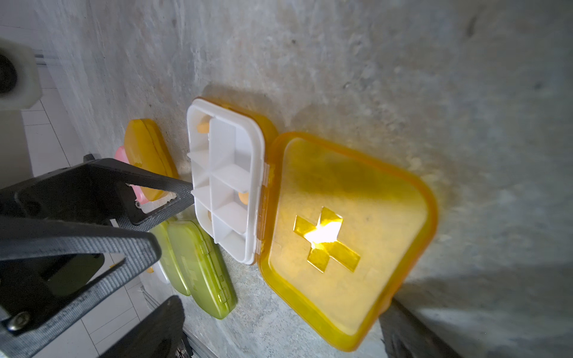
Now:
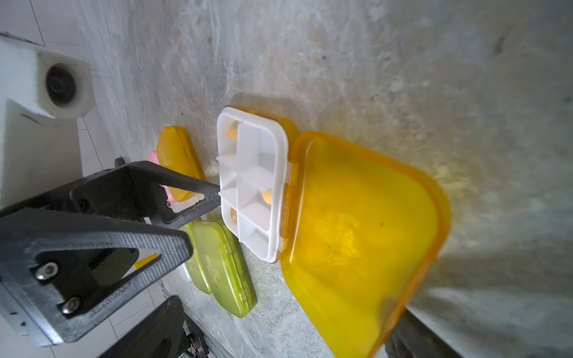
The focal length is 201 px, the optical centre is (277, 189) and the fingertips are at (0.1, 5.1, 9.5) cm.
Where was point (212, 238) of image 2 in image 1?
[188, 238]
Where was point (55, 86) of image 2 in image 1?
out of view
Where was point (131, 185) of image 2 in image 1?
[92, 185]
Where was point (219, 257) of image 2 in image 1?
[195, 258]
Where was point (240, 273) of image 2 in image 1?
[219, 274]
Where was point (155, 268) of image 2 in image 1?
[119, 274]
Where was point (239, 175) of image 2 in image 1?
[212, 174]
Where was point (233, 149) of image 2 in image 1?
[205, 145]
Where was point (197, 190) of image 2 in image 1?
[168, 188]
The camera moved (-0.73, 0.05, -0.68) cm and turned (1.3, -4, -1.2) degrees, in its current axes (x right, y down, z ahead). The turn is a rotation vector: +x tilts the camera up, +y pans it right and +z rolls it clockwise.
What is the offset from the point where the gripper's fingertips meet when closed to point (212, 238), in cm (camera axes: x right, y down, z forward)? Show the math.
In image 1: (188, 238)
Lens distortion: small
With the camera's turn undone = (188, 238) rotated by (-1.3, 4, 1.2) degrees = (203, 240)
Parallax in x = 203 - 212 = -9 px, too small to triangulate
Estimated depth: about 20.1 cm
Right of the camera: about -6.4 cm
Down from the camera: about 4.5 cm
Offset = (right, down, depth) - fingertips = (-6.4, 4.5, 20.1) - (0.1, 5.1, 9.5) = (-6.5, -0.6, 10.6) cm
Is that point where the fingertips would close? no
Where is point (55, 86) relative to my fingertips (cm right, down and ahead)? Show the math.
In image 1: out of view, so can't triangulate
Estimated depth: about 12.0 cm
Right of the camera: about -13.2 cm
Down from the camera: about -5.8 cm
Offset = (right, down, depth) - fingertips = (-13.2, -5.8, 12.0) - (0.1, 5.1, 9.5) = (-13.3, -10.9, 2.5) cm
Is that point where the fingertips would close? no
